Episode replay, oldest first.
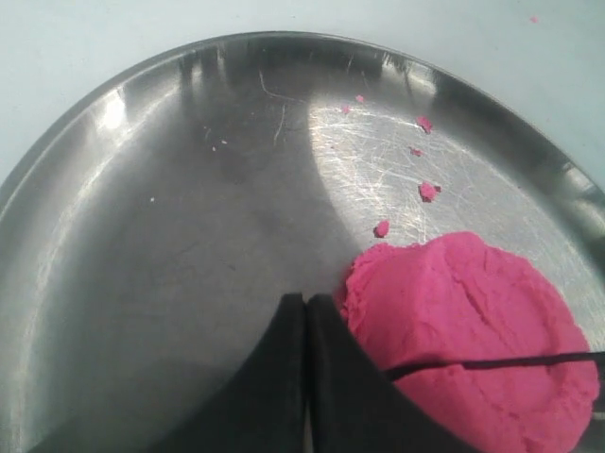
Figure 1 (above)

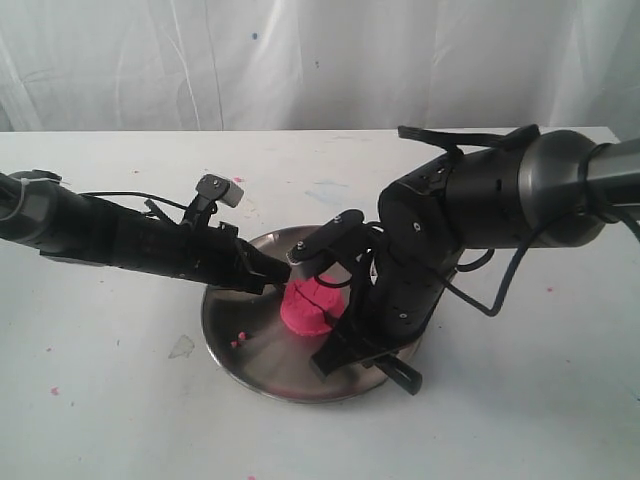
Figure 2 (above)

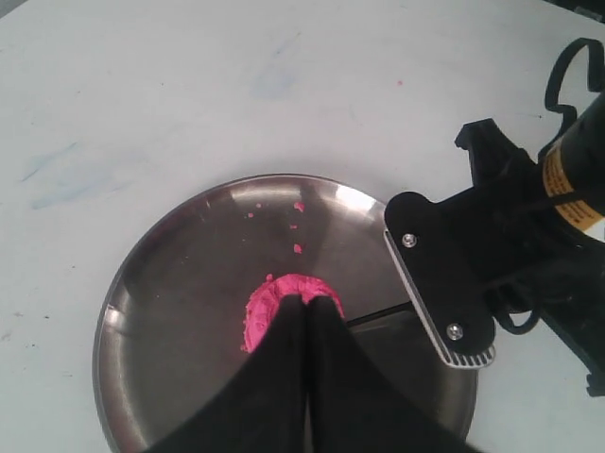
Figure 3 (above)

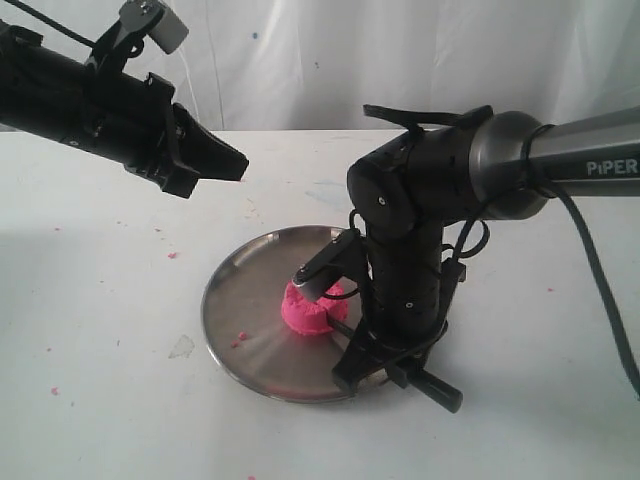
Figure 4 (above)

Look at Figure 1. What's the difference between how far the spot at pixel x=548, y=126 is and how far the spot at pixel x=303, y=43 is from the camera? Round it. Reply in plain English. It's 3 in farther away.
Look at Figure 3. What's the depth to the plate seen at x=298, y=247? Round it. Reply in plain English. The camera is 15 in from the plate seen at x=298, y=247.
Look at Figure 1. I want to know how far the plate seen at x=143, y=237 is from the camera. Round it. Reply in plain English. About 5 in.
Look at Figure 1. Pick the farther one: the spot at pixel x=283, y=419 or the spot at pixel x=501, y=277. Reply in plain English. The spot at pixel x=501, y=277.
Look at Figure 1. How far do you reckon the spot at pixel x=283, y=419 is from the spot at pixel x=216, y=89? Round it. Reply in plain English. They're about 5 in apart.
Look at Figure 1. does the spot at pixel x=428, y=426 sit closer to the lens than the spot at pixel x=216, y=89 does yep
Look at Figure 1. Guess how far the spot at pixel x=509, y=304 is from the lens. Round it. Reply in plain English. The depth is 6 in.
